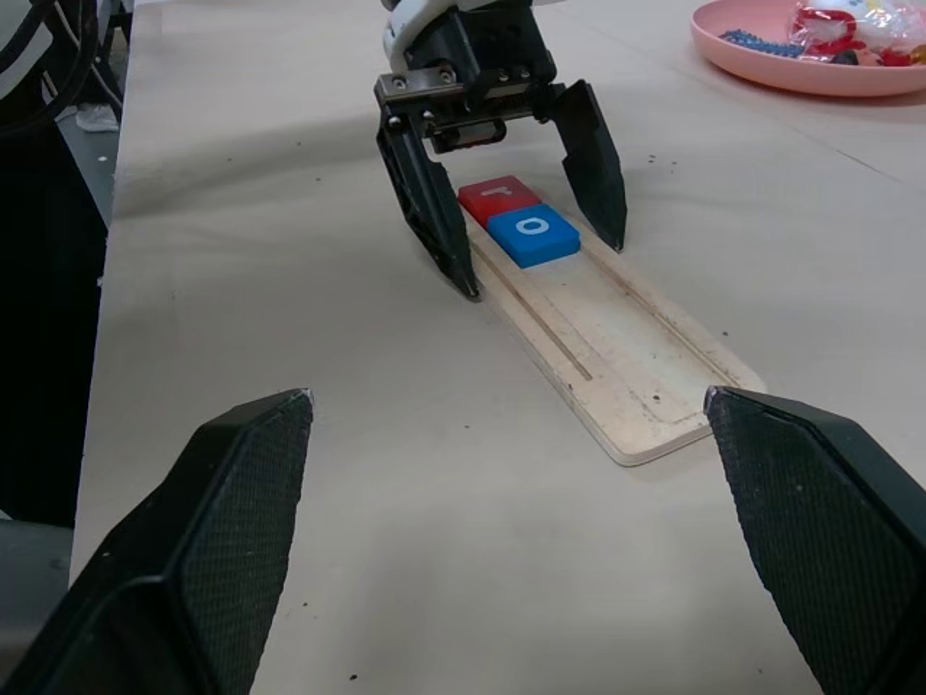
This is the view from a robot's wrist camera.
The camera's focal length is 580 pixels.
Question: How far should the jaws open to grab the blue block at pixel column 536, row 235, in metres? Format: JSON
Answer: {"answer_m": 0.033}

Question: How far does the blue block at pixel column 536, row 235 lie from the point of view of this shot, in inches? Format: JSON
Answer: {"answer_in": 9.7}

